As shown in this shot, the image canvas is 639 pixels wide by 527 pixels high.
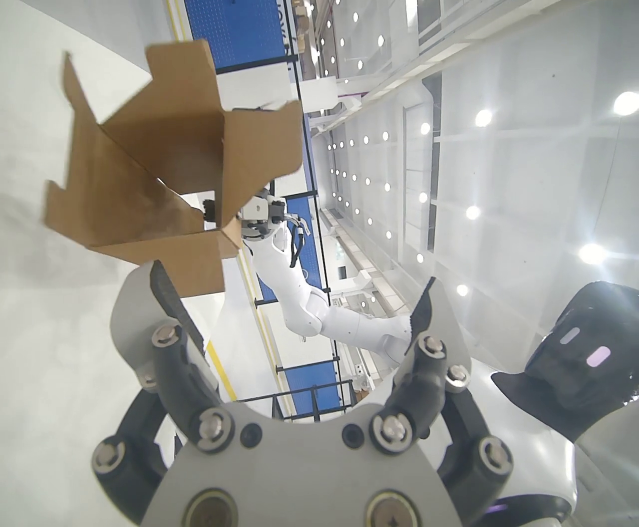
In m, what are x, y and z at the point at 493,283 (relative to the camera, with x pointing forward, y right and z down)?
(3.995, 3.253, 0.272)

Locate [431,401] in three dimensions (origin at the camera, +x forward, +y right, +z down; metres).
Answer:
(0.060, 0.033, 0.035)

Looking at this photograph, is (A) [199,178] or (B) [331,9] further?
(B) [331,9]

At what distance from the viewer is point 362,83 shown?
211.16 inches

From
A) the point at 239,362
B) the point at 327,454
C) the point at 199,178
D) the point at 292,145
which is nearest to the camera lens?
the point at 327,454

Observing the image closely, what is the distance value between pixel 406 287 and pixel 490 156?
11.279 feet

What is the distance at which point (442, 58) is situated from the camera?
3753mm

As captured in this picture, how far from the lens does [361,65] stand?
561.8 centimetres

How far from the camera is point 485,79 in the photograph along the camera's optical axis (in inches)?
134.72

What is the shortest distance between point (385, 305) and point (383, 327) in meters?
6.102

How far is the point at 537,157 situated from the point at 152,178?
4.595m

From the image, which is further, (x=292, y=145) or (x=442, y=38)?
(x=442, y=38)

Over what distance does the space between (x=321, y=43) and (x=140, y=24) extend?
6.379 meters

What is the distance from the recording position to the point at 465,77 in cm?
372.8

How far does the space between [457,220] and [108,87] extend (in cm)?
528.9

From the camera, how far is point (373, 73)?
17.628 feet

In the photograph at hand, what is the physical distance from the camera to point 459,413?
68mm

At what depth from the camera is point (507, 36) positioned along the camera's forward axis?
2940 millimetres

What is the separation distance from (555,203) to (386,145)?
13.081 ft

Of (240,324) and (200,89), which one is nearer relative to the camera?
(200,89)

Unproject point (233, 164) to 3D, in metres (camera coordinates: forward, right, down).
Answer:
(0.137, -0.041, -0.059)

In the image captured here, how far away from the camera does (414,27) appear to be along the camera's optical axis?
4038 mm

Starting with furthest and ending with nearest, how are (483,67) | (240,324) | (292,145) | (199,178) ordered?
(483,67) > (240,324) > (199,178) > (292,145)
